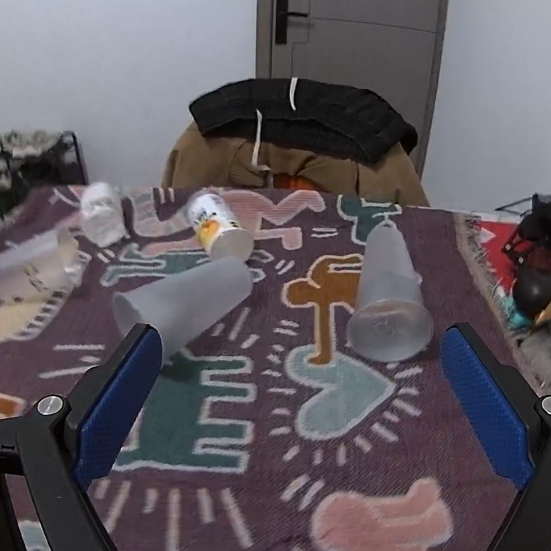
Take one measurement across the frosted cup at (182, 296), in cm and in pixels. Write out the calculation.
Physical span ≈ 6.9 cm
Endpoints: (175, 274), (196, 336)
Apparent span = sqrt((196 - 175)^2 + (336 - 274)^2) = 65 px
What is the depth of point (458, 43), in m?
1.411
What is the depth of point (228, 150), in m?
0.791
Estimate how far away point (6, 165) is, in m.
1.677
